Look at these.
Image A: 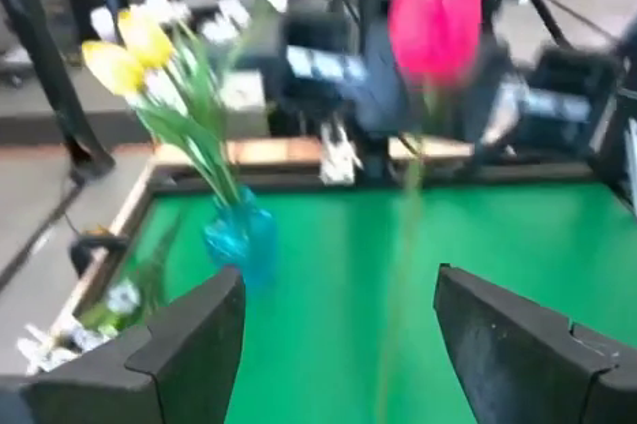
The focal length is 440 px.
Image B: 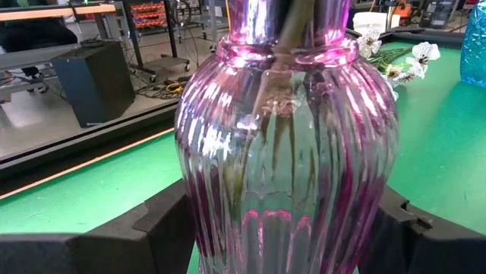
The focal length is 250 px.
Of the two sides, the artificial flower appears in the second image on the right.
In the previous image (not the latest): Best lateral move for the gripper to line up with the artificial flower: left.
